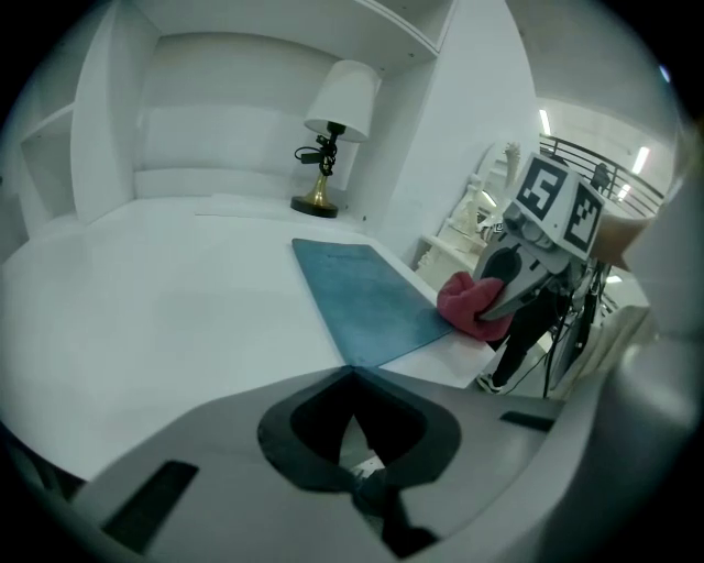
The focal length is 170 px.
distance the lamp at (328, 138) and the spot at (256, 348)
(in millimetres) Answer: 500 millimeters
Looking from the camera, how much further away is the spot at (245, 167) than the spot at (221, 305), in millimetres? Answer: 269 millimeters
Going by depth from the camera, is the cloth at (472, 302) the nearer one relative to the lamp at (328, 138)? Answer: Yes
